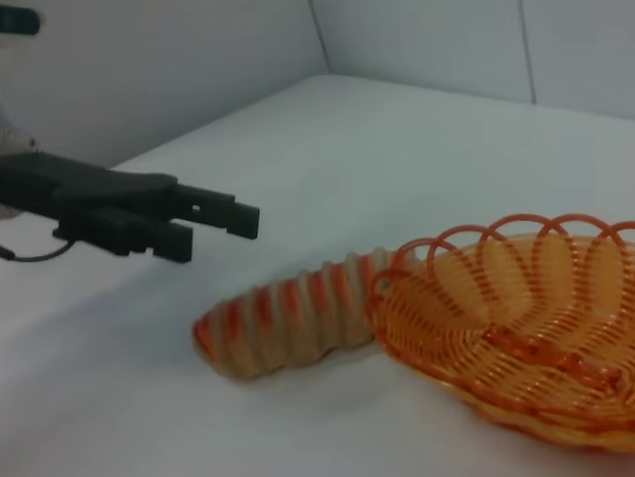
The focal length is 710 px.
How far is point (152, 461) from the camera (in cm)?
39.3
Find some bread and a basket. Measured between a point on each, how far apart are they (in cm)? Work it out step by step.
Bread: pixel (292, 326), depth ≈ 41.6 cm
Basket: pixel (560, 331), depth ≈ 37.0 cm
Gap across the image ≈ 14.4 cm
Depth gap = 41.6 - 37.0 = 4.6 cm
Total distance = √(gap across the image² + depth gap²) = √(14.4² + 4.6²) = 15.1 cm
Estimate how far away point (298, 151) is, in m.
0.75
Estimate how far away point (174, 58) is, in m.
0.89
